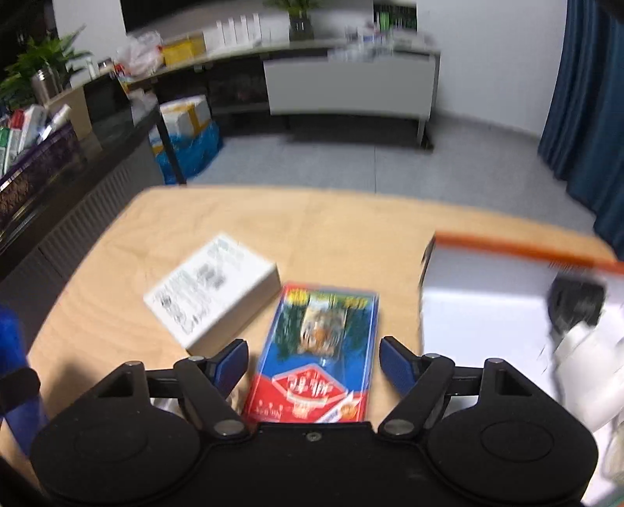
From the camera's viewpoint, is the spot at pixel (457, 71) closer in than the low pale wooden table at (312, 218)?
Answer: no
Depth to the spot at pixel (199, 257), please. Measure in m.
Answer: 0.186 meters
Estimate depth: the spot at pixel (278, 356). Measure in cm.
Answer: 14.7 centimeters
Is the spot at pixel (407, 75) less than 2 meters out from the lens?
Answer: yes
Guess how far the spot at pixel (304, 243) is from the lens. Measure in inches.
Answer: 8.9 inches
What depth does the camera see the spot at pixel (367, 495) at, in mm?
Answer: 38 millimeters
